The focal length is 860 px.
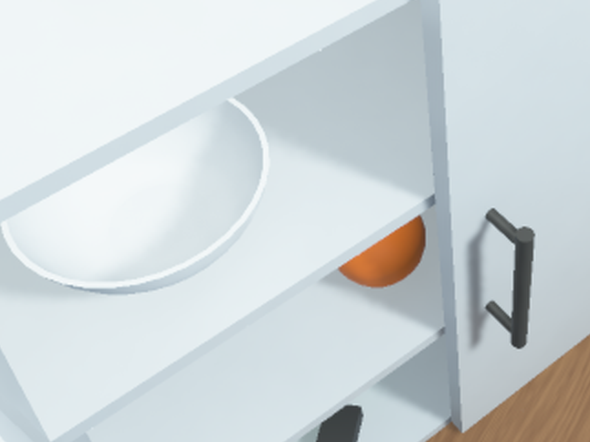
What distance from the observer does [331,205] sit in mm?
484

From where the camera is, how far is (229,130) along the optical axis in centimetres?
49.4

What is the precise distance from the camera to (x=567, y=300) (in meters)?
0.651

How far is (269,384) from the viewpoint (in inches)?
23.15

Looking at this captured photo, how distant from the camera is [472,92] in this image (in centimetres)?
41.0

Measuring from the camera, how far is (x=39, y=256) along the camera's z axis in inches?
18.00

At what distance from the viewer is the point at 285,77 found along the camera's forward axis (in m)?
0.555

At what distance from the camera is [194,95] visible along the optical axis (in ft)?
1.112
